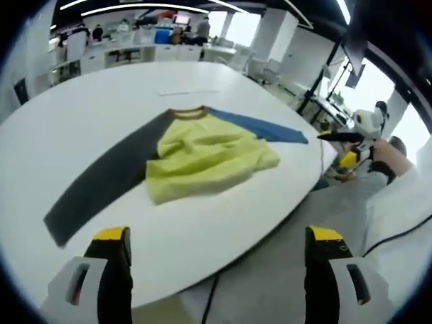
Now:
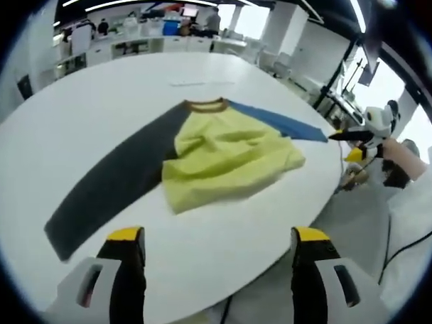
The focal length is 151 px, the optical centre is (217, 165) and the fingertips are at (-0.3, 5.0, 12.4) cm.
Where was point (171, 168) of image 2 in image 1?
[153, 167]
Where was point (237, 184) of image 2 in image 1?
[210, 179]
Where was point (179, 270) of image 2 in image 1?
[158, 253]
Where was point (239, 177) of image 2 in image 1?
[213, 174]
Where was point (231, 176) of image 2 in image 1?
[206, 174]
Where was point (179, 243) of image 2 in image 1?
[158, 229]
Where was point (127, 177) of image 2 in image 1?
[117, 175]
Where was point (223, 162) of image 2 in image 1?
[198, 161]
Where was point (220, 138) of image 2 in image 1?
[198, 142]
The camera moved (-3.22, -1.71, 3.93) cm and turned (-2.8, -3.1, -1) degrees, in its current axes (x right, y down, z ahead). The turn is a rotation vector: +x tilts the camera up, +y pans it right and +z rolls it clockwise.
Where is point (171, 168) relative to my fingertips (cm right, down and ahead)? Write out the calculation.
Same point in image 1: (153, 167)
Lens distortion: small
Without the rotation = (153, 167) rotated by (2.8, 3.1, 1) degrees = (162, 159)
Parallax in x = 162 - 171 = -9 px, too small to triangulate
Estimated depth ≈ 23.8 cm
Right of the camera ≈ -7.5 cm
Down from the camera ≈ 0.6 cm
Offset = (right, down, depth) - fingertips = (-7.5, 0.6, 23.8) - (-0.3, 5.0, 12.4) = (-7.2, -4.4, 11.4) cm
If I closed now, would that point be between the fingertips? no
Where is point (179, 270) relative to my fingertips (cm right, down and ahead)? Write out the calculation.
Same point in image 1: (158, 253)
Lens distortion: too large to triangulate
Estimated depth ≈ 16.7 cm
Right of the camera ≈ -5.3 cm
Down from the camera ≈ 14.5 cm
Offset = (right, down, depth) - fingertips = (-5.3, 14.5, 16.7) - (-0.3, 5.0, 12.4) = (-5.0, 9.5, 4.3) cm
If I closed now, would that point be between the fingertips? no
